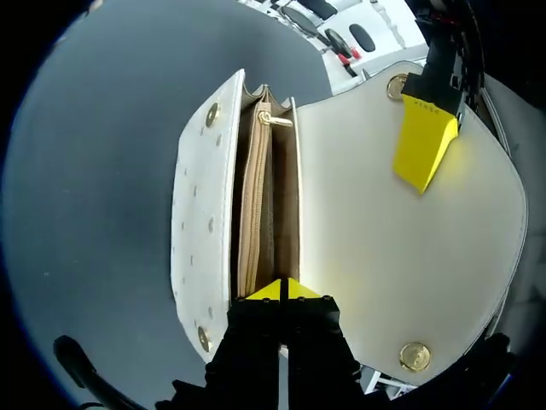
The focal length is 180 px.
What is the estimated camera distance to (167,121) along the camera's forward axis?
0.165 m

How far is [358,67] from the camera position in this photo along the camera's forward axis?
2327mm

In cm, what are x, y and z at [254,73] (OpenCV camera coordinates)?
(-5.0, -24.9, 25.1)

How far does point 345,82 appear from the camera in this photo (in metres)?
0.912

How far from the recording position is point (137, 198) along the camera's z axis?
5.74 inches

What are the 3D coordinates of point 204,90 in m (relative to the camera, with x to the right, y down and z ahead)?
(-0.110, -0.169, 0.194)

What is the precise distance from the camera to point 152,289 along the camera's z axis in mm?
148

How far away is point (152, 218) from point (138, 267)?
57 millimetres

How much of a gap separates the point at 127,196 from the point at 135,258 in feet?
0.214

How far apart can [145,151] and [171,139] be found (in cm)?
3.5

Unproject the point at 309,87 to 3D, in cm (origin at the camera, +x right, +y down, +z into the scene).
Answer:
(6.3, -29.6, 35.3)

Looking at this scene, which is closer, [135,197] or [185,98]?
[135,197]

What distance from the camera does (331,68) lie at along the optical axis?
2.017 meters

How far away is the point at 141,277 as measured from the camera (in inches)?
5.56

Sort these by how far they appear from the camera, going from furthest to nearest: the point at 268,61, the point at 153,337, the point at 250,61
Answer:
1. the point at 268,61
2. the point at 250,61
3. the point at 153,337

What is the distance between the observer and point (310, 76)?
1.190 ft

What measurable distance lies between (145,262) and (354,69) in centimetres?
383.1

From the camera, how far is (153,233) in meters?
0.156

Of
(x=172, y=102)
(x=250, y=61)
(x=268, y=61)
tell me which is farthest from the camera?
(x=268, y=61)

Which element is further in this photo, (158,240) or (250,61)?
(250,61)

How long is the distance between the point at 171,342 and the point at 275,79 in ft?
1.508

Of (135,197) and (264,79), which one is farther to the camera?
(264,79)

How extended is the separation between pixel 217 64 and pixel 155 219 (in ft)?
0.822
